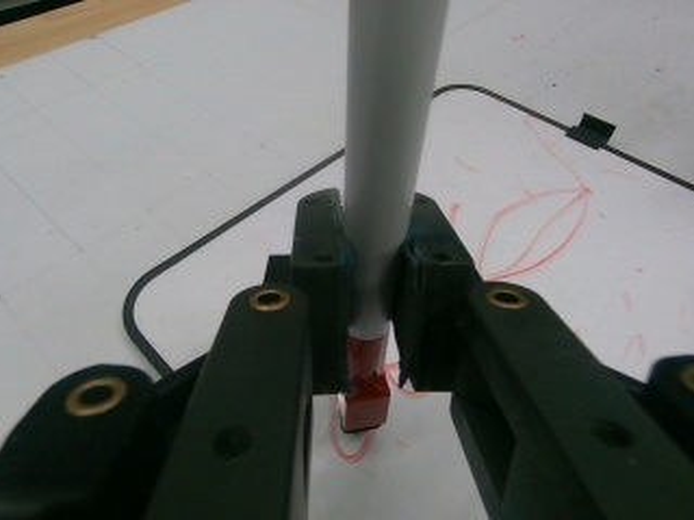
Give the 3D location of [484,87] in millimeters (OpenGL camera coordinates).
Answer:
(75, 94, -258)

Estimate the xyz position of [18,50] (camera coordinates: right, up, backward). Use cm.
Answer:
(-20.5, 13.0, -28.7)

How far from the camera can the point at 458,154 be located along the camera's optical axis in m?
0.212

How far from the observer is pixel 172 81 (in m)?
0.252

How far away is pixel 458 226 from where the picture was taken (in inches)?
7.22

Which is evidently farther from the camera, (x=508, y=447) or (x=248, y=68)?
(x=248, y=68)

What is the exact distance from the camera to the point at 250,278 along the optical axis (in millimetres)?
165

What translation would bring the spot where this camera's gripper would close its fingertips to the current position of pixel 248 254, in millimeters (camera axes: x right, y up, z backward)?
(-39, -3, -64)

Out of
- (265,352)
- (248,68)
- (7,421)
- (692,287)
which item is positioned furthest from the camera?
(248,68)

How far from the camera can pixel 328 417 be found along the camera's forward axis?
135 millimetres

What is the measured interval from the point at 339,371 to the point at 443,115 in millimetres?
179

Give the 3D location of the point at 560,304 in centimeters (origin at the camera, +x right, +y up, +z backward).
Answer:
(7.3, -1.5, -16.2)

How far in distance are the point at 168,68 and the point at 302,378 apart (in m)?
0.252

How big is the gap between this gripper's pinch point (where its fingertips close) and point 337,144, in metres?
0.124

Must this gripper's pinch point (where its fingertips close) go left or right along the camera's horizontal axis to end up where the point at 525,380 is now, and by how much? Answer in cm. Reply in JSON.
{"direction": "right", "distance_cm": 2.0}

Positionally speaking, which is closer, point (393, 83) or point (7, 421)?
point (393, 83)

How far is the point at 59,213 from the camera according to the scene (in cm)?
18.6

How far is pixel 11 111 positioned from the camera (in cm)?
22.9

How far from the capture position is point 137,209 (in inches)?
7.46

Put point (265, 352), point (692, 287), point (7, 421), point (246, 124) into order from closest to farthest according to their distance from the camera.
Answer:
point (265, 352) → point (7, 421) → point (692, 287) → point (246, 124)

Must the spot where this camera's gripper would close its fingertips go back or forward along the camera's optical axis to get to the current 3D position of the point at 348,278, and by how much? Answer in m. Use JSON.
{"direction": "back", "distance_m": 0.024}

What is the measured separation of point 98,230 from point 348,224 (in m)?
0.134

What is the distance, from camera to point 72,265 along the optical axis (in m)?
0.170

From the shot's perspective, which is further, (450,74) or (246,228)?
(450,74)

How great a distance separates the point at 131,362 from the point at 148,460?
0.095 m

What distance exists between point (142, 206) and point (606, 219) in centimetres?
18.7

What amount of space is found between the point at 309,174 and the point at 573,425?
0.536 ft
